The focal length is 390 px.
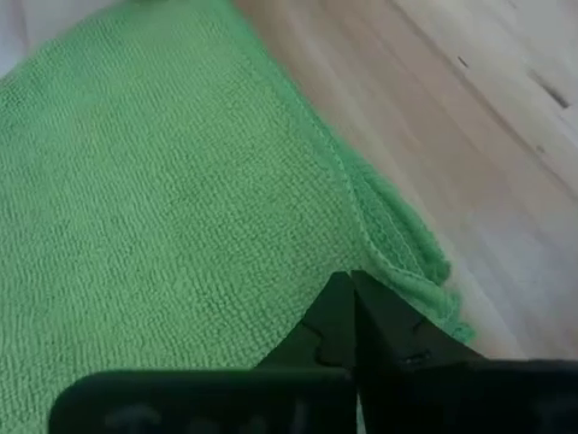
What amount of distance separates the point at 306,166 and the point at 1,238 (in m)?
0.125

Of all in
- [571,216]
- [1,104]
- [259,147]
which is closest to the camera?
[571,216]

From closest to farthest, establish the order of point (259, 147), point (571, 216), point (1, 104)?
point (571, 216) < point (259, 147) < point (1, 104)

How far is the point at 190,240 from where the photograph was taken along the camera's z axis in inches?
5.27

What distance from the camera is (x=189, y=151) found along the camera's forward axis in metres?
0.145

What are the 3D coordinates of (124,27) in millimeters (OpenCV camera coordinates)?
(-73, -84, 175)

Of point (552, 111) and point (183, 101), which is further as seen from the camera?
point (183, 101)

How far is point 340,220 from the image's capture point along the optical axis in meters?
0.118

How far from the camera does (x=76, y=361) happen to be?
5.17 inches

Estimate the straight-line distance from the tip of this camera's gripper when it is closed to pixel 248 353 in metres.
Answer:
0.036

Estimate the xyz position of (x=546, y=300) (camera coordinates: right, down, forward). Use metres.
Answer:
(0.065, 0.021, 0.095)

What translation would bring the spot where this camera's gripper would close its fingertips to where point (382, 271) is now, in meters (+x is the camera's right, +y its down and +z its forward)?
(0.011, -0.004, 0.000)

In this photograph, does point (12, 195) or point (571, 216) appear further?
point (12, 195)

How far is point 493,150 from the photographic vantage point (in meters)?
0.113

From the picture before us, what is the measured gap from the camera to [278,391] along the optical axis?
3.4 cm

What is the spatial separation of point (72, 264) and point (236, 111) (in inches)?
3.23

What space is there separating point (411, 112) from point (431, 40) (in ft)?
0.096

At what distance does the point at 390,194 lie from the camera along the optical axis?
117mm

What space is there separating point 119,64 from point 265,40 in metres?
0.064

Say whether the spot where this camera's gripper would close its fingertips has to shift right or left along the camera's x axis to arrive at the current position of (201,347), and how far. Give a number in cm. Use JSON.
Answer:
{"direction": "left", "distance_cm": 4.2}

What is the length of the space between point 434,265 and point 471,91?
58mm

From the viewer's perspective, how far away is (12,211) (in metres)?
0.161

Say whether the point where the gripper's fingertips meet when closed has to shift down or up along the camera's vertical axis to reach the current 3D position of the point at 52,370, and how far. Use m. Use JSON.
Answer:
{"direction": "down", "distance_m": 0.032}

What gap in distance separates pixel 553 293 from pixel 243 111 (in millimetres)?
113

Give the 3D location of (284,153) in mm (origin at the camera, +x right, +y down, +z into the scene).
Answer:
(-1, -21, 133)

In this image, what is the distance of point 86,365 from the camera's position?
5.11 inches
